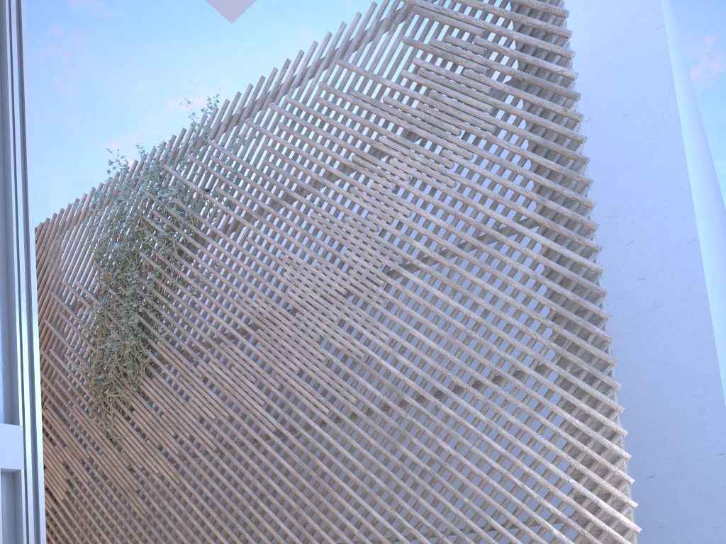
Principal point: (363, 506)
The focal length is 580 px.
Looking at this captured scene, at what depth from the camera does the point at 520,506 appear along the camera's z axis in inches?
114

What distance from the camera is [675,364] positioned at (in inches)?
136

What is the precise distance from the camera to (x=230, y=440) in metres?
3.94

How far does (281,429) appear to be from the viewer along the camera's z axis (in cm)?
371

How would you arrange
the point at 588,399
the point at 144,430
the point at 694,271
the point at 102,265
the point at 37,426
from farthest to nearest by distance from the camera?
the point at 102,265
the point at 144,430
the point at 694,271
the point at 588,399
the point at 37,426

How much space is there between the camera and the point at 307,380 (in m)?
3.70

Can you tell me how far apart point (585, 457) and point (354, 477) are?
1270mm

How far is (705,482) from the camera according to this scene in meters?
3.35

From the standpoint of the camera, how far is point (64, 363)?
16.3ft

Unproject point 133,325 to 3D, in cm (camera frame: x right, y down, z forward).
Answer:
(-177, -140, 451)

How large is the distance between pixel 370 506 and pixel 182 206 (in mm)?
2739

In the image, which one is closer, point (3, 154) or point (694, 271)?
point (3, 154)

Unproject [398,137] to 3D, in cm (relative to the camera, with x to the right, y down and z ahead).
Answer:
(20, -212, 335)

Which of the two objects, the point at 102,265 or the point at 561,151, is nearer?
the point at 561,151

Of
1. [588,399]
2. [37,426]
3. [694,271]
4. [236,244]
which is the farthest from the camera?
[236,244]

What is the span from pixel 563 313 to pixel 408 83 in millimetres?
1786

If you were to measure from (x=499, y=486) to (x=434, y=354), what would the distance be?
184 cm

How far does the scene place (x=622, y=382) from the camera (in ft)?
11.9

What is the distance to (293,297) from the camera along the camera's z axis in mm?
3707

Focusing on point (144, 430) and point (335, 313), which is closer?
point (335, 313)

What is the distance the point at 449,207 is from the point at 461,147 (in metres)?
0.37

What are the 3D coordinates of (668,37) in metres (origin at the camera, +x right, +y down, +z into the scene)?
(1.91, -2.93, 3.64)

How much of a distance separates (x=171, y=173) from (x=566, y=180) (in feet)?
9.69
